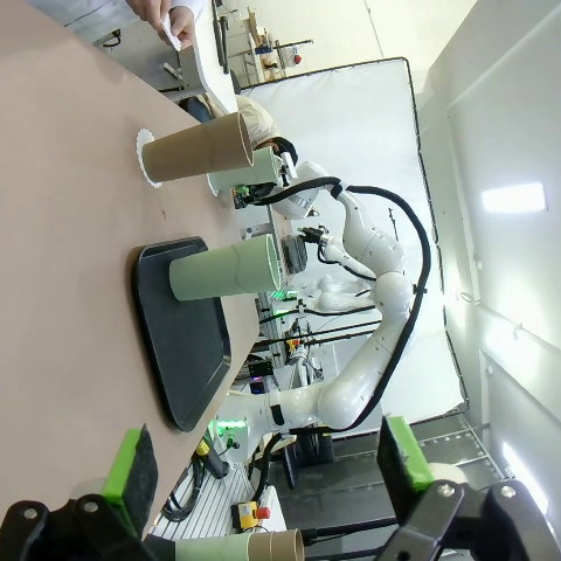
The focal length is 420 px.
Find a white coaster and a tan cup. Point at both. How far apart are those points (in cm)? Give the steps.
White coaster: pixel (145, 137), depth ≈ 62.2 cm
Tan cup: pixel (215, 145), depth ≈ 57.5 cm
Offset across the image ≈ 12.6 cm
Depth offset = 62.2 − 57.5 = 4.7 cm
Total distance = √(offset across the image² + depth offset²) = √(12.6² + 4.7²) = 13.4 cm
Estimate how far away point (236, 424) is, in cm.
107.5
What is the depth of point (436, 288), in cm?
407.0
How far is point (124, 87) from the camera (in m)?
0.561
